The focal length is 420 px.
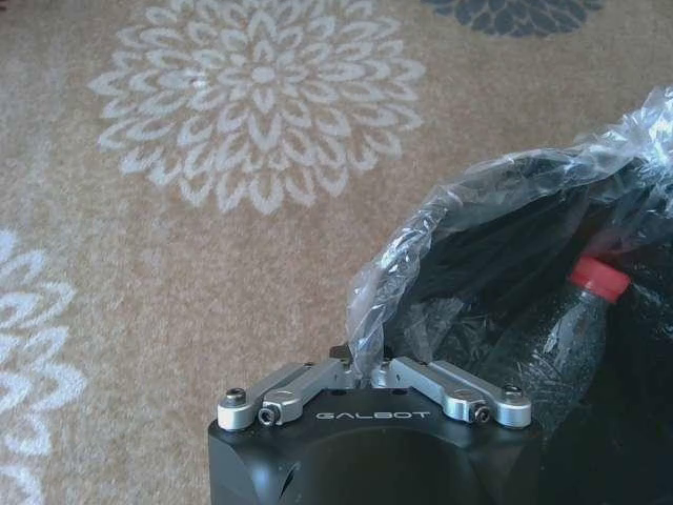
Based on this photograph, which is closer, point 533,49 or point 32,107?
point 32,107

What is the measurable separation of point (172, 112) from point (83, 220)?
18.0 centimetres

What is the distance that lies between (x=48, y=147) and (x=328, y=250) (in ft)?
1.220

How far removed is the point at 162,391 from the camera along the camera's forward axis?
401 millimetres

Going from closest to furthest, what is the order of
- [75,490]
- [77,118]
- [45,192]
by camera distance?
[75,490], [45,192], [77,118]

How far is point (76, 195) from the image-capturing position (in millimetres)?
483

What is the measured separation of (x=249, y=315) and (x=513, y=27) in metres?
0.593

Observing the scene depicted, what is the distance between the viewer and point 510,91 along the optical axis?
585 millimetres

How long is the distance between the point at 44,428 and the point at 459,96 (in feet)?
2.030

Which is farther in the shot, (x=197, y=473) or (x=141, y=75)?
(x=141, y=75)

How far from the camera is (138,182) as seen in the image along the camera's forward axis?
1.620 feet

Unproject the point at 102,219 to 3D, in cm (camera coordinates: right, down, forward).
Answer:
(-27.0, -4.5, 47.2)

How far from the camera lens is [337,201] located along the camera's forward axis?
0.497 m

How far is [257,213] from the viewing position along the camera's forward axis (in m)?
0.486

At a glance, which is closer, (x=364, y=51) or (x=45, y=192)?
(x=45, y=192)

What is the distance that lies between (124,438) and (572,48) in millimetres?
781

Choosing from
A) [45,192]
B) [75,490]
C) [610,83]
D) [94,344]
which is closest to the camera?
[75,490]

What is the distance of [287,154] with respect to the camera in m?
0.521

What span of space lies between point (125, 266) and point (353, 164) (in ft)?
0.955

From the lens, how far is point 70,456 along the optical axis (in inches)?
14.73

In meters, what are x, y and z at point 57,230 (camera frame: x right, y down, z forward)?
(-0.317, -0.031, 0.463)

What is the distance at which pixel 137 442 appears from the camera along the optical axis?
0.382 m

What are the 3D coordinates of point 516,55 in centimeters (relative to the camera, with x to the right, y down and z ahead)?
(26.8, -30.5, 61.5)
